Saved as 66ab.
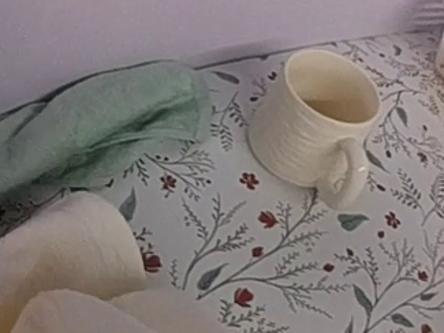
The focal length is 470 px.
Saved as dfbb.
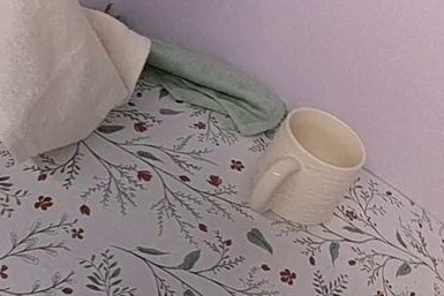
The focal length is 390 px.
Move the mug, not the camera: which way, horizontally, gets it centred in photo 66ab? Left.
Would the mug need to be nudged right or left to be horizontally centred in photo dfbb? Left.
